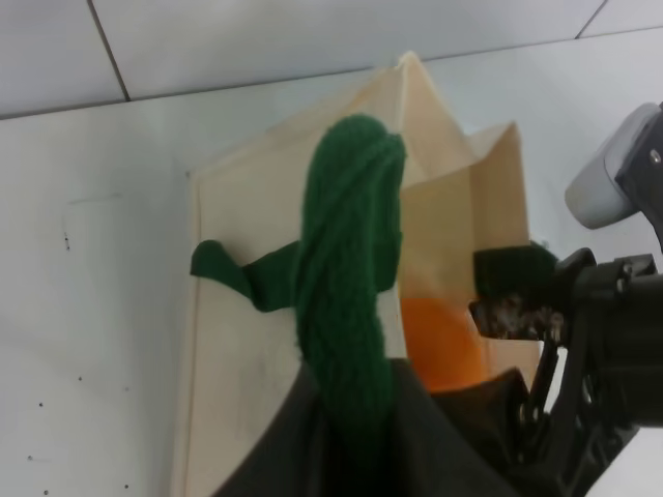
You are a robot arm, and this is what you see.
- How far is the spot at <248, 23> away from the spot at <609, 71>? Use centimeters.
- Roughly 32.6 cm.
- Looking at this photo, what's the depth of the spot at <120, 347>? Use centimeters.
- 44.0 cm from the camera.
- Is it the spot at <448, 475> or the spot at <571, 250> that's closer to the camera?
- Closer: the spot at <448, 475>
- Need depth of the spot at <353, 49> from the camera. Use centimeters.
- Depth: 47.6 cm.
